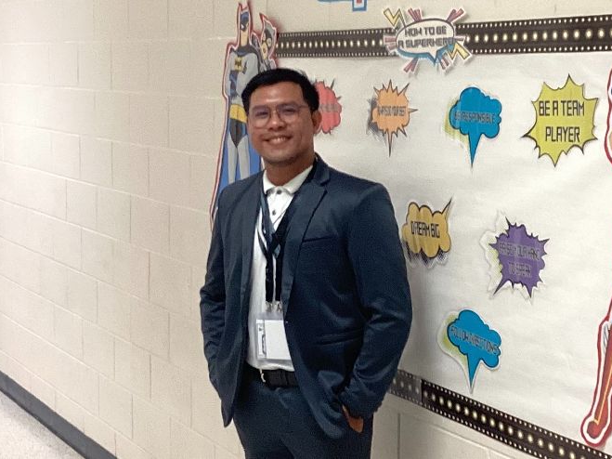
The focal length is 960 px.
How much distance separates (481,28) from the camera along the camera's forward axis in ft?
6.85

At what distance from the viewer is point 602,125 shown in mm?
1819

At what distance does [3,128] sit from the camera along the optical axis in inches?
190

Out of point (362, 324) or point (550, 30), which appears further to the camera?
point (362, 324)

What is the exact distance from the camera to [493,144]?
2.08 metres

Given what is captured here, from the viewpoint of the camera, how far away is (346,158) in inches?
100

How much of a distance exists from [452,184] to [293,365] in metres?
0.56

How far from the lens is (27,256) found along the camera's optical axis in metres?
4.71

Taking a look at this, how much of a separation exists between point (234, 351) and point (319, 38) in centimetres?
89

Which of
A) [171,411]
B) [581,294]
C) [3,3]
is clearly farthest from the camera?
[3,3]

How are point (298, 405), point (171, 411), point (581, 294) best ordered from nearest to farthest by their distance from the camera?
point (581, 294) < point (298, 405) < point (171, 411)

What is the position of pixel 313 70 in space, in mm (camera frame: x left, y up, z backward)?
(-20, 439, -2639)

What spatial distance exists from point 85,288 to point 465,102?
2441mm

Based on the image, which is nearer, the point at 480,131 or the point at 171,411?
the point at 480,131

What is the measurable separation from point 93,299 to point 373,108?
6.79ft

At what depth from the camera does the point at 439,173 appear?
2237 mm

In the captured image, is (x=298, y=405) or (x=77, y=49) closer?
(x=298, y=405)

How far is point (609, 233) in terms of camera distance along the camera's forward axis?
1823mm

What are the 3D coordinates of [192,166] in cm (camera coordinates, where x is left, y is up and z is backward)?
(39, 21, -326)

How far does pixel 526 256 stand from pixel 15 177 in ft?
10.9

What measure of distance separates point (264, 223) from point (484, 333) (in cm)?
58

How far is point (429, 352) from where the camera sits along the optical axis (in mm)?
2330

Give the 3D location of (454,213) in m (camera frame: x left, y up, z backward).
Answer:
(-0.34, 0.04, -2.20)
